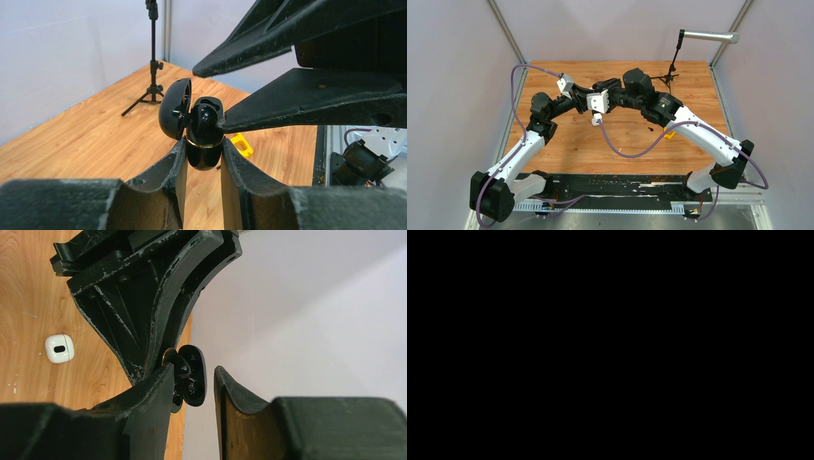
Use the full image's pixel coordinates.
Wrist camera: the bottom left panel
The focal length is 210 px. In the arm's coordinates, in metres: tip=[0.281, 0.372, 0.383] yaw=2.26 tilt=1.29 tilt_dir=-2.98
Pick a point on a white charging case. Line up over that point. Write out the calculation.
White charging case: pixel (59, 348)
Spot straight below the gripper: (184, 368)
Error right in the picture ≈ 0.065 m (measured in the arm's xy plane; from this camera angle, the point appears left of the landing spot)
Error up in the picture ≈ 0.035 m
Picture right, in the arm's axes = (cos(yaw), sin(yaw)) = (cos(2.26), sin(2.26)) = (-0.636, 0.772)
Picture up, in the arm's axes = (-sin(yaw), cos(yaw)) = (-0.772, -0.636)
Move = error right · picture right + error up · picture up = 0.065 · (-0.636, 0.772) + 0.035 · (-0.772, -0.636) = (-0.068, 0.028) m
Target = tip + move = (0.281, 0.372) + (-0.068, 0.028) = (0.213, 0.400) m
Length of the move = √((-0.068)² + 0.028²) = 0.074 m
Lined up before the move (within 0.02 m)? 0.074 ≥ 0.02, so no
